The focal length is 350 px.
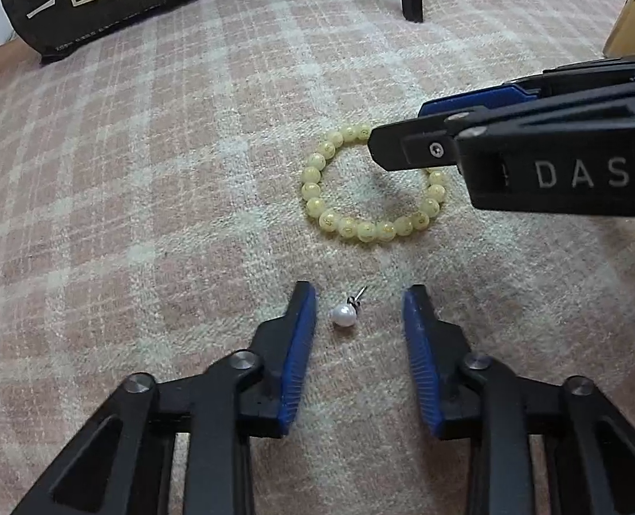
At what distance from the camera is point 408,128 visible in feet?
0.381

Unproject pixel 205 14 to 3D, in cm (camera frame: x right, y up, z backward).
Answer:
(-8.6, 16.8, -19.9)

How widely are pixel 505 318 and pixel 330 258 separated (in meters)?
0.070

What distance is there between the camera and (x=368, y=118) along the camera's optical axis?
155mm

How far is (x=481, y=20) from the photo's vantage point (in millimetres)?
187

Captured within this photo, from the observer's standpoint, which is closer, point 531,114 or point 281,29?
point 531,114

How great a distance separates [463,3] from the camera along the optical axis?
196 mm

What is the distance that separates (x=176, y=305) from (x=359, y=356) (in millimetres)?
68

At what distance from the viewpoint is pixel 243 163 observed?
0.147 m

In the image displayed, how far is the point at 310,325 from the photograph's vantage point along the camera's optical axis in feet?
0.372

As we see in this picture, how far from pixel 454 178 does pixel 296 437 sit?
0.395ft

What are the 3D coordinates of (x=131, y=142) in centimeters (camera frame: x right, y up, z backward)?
(-9.7, 5.4, -15.6)

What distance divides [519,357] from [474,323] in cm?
2.3

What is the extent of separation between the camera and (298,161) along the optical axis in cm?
14.7

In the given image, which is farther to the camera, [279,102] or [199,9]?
[199,9]

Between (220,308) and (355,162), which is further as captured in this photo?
(355,162)

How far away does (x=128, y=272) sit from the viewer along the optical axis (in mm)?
130

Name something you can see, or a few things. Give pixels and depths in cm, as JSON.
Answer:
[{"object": "plaid blanket", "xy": [126, 198], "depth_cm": 14.3}]
